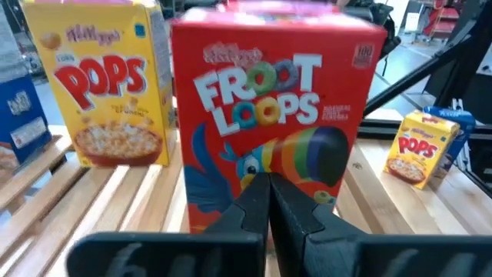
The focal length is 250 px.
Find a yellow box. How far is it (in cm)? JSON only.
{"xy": [426, 134], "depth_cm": 41.1}
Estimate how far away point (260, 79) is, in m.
0.092
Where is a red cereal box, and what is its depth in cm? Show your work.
Pixel: (274, 75)
Edges: (179, 122), (365, 106)
Size in the image = √((365 − 179)² + (122 − 106)²) = 187 px
True size ≈ 7.5 cm
Distance = focal length × true size / size in the image = 250 × 7.5 / 187 = 10.0 cm
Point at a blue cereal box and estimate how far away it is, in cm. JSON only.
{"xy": [460, 116], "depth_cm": 42.9}
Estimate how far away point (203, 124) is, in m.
0.099
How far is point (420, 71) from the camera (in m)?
0.515
